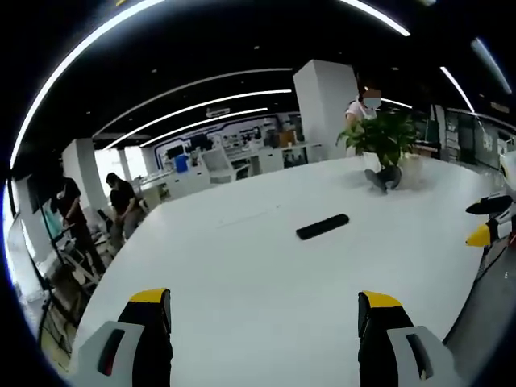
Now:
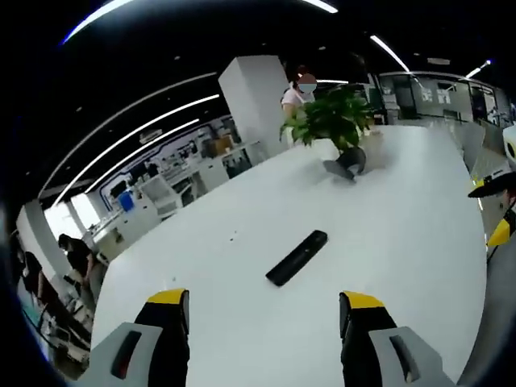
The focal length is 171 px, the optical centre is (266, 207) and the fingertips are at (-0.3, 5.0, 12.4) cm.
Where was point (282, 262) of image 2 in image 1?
[311, 226]
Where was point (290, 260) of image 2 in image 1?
[317, 226]
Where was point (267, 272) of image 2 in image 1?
[297, 228]
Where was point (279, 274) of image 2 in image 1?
[306, 231]
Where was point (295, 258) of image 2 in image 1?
[321, 225]
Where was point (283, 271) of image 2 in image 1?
[310, 230]
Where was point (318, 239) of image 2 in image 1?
[342, 219]
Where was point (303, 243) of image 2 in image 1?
[330, 218]
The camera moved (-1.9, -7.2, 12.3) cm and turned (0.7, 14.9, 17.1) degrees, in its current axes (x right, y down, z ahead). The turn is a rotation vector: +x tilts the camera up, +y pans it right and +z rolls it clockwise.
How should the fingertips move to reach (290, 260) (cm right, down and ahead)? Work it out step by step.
Same point in image 1: (317, 226)
Lens distortion: small
With the camera's turn undone = (317, 226) rotated by (-0.7, -14.9, -17.1) degrees = (275, 218)
Parallax in y = 218 − 260 = -42 px
Pixels from centre = 218 − 207 = 11 px
Depth = (focal length × move down − pixels from centre × move ahead) ÷ parallax = (171 × (-7.2) − 11 × 12.3) ÷ (-42) = (-1231.2 − 135.3) ÷ (-42) = -1366.5 ÷ (-42) = 32.5 cm
Right of the camera ≈ 4.7 cm
Down from the camera ≈ 10.6 cm
From the fingertips = (right, down, depth) − fingertips = (4.7, 10.6, 32.5) − (-0.3, 5.0, 12.4) = (5.0, 5.6, 20.1) cm
Between the fingers? no
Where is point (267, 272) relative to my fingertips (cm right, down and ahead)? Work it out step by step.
Same point in image 1: (297, 228)
Lens distortion: small
With the camera's turn undone = (297, 228) rotated by (-0.7, -14.9, -17.1) degrees = (258, 226)
Parallax in y = 226 − 272 = -46 px
Pixels from centre = 226 − 207 = 19 px
Depth = (focal length × move down − pixels from centre × move ahead) ÷ parallax = (171 × (-7.2) − 19 × 12.3) ÷ (-46) = (-1231.2 − 233.7) ÷ (-46) = -1464.9 ÷ (-46) = 31.8 cm
Right of the camera ≈ 0.1 cm
Down from the camera ≈ 12.6 cm
From the fingertips = (right, down, depth) − fingertips = (0.1, 12.6, 31.8) − (-0.3, 5.0, 12.4) = (0.4, 7.6, 19.4) cm
Between the fingers? no
